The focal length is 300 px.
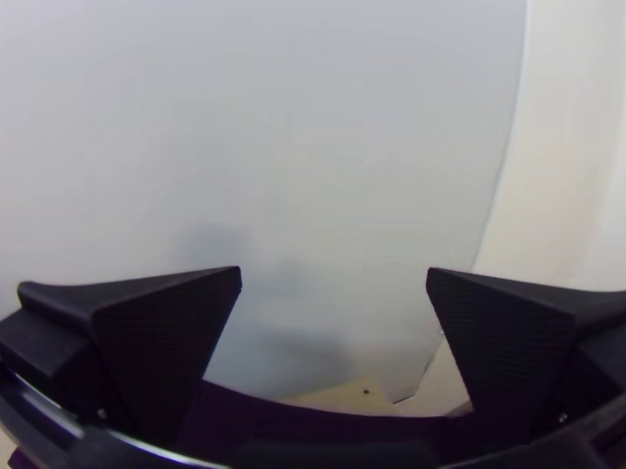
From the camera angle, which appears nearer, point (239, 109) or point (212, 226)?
point (239, 109)

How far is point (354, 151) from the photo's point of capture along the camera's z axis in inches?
13.93

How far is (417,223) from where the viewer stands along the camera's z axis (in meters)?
0.446

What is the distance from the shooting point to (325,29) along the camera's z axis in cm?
27.1

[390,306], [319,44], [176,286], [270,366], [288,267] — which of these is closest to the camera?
[176,286]

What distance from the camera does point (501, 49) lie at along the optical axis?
1.155 feet

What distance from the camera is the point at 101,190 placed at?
26.7 cm

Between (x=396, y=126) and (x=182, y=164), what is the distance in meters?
0.265

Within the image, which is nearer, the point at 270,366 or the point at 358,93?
the point at 358,93

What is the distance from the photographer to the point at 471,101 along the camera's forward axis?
0.379m

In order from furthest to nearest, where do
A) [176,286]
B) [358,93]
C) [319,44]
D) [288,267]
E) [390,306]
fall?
[390,306], [288,267], [358,93], [319,44], [176,286]

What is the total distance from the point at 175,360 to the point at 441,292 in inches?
3.28

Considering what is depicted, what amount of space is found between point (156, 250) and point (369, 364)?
44.8 centimetres

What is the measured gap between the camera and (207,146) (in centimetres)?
29.2

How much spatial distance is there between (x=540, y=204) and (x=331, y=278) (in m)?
0.388

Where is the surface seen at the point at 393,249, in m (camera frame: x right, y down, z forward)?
(0.123, 0.025, 0.450)

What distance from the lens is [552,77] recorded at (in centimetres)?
33.7

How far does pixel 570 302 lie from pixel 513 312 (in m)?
0.015

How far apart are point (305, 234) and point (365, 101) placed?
181mm

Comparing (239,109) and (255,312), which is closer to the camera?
(239,109)

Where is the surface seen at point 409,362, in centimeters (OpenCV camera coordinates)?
(21.4, 30.2, 62.2)

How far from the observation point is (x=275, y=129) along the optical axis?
309mm

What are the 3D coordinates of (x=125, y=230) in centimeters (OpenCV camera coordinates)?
(-21.6, 0.2, 29.6)
